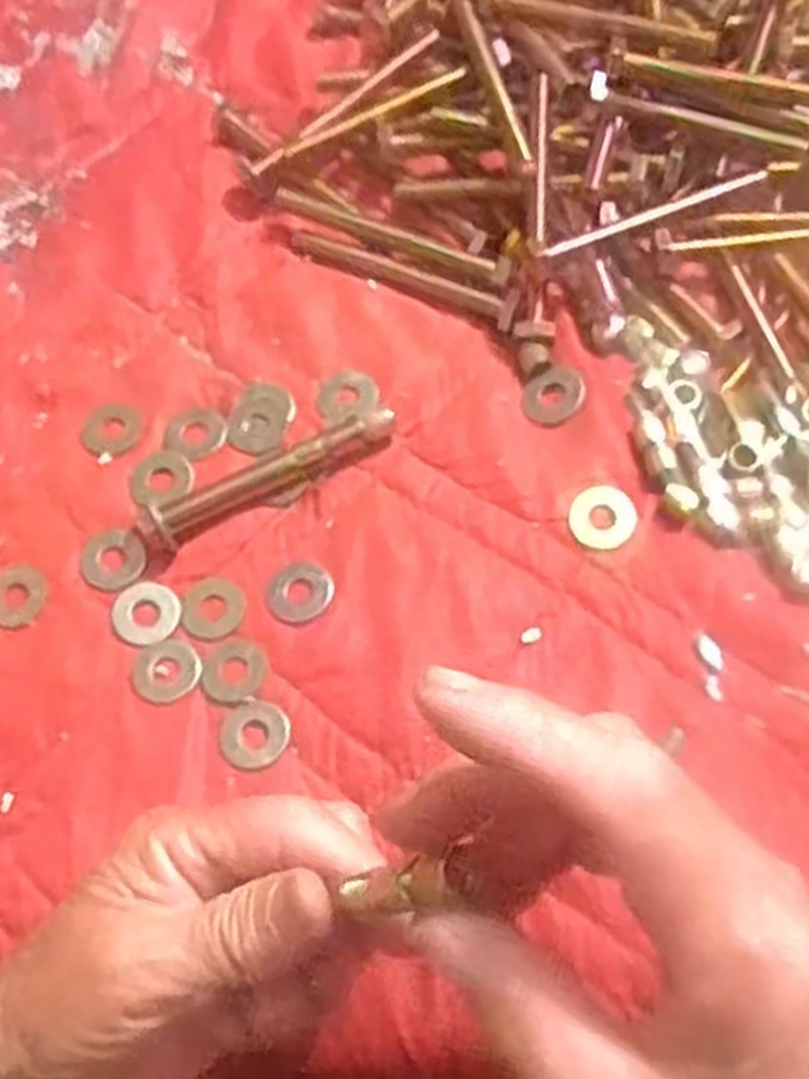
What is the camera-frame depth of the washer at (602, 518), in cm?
40.0
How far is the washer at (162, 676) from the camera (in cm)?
38.8
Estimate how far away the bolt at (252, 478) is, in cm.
41.4
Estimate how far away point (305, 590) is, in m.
0.395
